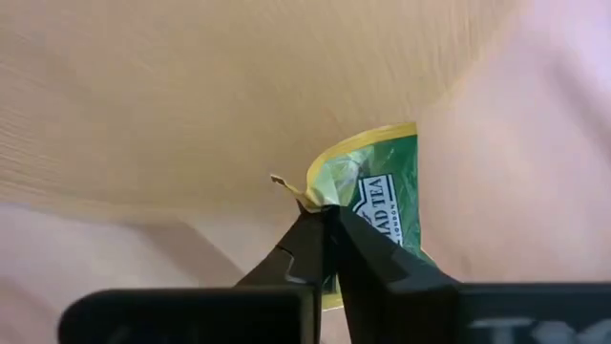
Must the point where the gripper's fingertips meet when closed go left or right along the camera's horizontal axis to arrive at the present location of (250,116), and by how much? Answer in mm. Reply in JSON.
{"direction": "left", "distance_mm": 32}

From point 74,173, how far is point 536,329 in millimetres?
151

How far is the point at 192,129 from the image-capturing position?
0.415 feet

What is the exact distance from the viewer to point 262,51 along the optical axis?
123 mm

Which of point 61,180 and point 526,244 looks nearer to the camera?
point 61,180

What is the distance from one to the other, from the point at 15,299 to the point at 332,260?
0.143m

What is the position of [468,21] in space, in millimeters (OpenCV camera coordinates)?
(68, -61, 127)

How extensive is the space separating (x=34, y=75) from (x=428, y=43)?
0.156 metres

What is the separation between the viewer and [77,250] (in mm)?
133

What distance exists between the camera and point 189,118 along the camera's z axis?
0.412 ft

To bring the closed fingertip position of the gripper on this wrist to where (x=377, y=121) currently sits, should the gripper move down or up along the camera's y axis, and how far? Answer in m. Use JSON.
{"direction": "up", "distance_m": 0.039}

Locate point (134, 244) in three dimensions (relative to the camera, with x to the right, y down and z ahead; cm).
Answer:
(-7.4, 3.2, 13.4)

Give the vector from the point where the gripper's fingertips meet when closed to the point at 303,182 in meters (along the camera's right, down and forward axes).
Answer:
(-0.011, -0.013, 0.024)

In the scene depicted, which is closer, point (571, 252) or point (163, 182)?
point (163, 182)

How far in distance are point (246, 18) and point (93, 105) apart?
70 millimetres

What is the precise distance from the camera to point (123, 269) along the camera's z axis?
0.136 m

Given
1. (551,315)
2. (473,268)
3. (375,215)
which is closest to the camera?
(551,315)

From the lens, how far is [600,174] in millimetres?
145

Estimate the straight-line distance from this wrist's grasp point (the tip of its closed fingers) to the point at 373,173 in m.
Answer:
0.028

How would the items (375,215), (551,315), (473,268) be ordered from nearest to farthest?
(551,315) → (375,215) → (473,268)

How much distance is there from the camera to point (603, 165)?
0.473 ft

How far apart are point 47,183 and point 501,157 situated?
19.6 cm

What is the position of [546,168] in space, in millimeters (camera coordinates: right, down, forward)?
(112, -1, 142)

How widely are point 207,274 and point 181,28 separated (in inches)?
4.08

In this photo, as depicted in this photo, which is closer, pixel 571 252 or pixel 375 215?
pixel 375 215

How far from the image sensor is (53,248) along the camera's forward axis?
132mm

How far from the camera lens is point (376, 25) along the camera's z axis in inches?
4.92
